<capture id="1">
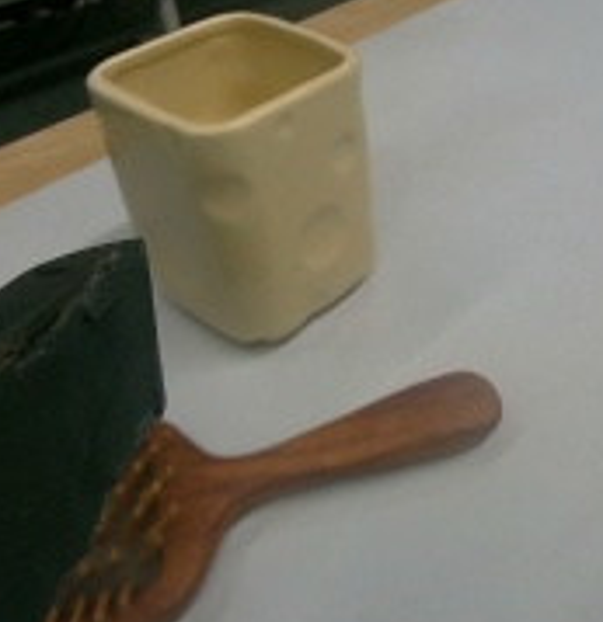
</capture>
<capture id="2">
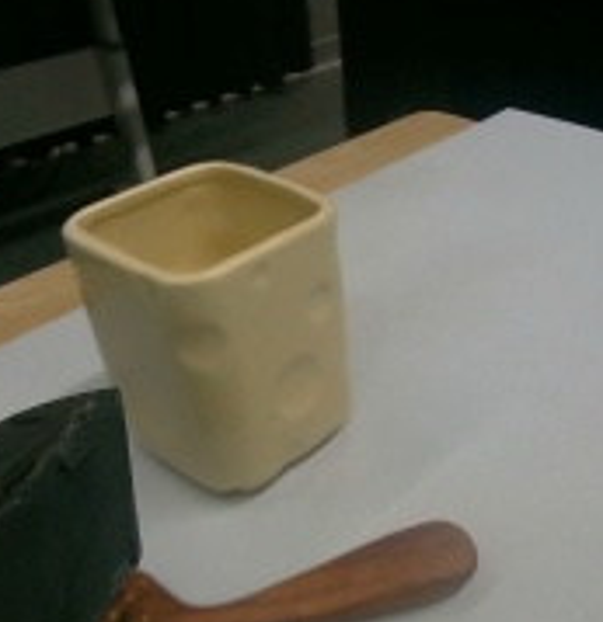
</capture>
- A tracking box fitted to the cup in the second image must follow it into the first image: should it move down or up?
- up
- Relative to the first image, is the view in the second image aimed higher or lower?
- higher
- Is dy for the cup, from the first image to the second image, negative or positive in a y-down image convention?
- positive
